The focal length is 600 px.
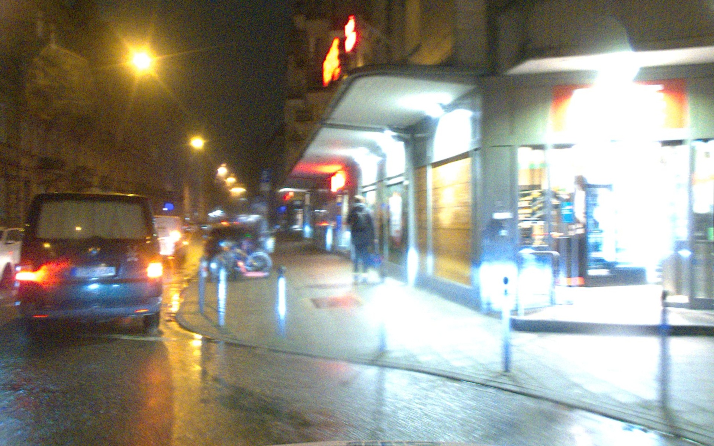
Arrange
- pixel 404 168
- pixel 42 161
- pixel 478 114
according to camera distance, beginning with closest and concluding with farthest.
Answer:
pixel 478 114
pixel 404 168
pixel 42 161

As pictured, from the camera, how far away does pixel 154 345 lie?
26.1ft

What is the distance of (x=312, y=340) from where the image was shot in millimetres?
7897

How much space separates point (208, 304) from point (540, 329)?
21.9 feet

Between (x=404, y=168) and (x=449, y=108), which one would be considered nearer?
(x=449, y=108)

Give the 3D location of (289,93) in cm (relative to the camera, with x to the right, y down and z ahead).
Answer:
(-487, -795, 3959)

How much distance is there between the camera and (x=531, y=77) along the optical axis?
8944 millimetres

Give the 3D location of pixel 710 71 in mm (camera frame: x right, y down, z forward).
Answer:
(4850, -1969, 8367)

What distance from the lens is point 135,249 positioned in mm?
7940

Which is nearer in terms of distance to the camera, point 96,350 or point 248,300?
point 96,350

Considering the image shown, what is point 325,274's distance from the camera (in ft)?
57.7

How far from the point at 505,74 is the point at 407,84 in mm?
1502

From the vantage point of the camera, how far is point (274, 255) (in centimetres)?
1758

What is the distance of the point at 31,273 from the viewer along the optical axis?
7.54m

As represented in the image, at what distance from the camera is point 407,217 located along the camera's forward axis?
44.0 feet

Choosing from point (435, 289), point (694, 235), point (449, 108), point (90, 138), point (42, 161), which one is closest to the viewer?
point (694, 235)

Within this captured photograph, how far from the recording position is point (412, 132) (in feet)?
43.2

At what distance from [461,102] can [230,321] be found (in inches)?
198

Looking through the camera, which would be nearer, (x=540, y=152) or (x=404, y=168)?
(x=540, y=152)

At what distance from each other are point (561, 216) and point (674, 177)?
2367 mm

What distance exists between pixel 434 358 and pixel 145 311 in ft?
12.8

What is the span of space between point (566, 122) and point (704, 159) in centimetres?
192

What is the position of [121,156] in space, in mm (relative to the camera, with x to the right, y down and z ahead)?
(-22610, -5643, 56238)
